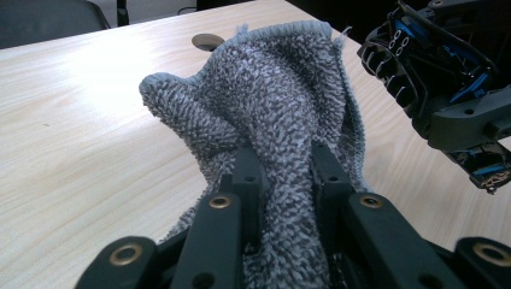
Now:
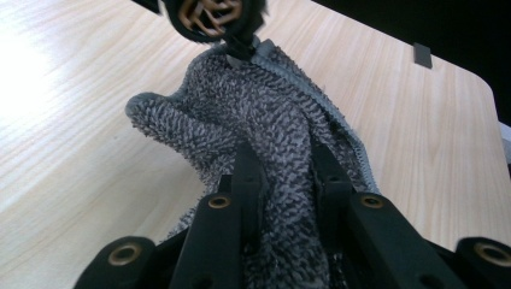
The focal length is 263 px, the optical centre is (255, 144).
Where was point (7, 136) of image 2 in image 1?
hidden
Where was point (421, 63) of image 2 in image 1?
out of view
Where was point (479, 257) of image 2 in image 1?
on the gripper
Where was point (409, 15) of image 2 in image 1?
out of view
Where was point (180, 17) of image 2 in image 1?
moved
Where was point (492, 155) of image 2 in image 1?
out of view
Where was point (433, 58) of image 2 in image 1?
out of view
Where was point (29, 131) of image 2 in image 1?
hidden
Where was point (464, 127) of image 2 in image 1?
out of view
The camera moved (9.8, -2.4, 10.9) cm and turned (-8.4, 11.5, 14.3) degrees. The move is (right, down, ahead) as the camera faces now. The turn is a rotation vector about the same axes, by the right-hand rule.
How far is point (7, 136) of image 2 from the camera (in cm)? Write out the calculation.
Match in image 1: hidden, so can't triangulate
Depth: about 15.3 cm
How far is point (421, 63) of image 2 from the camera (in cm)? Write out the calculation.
Match in image 1: out of view, so can't triangulate
Depth: about 30.7 cm
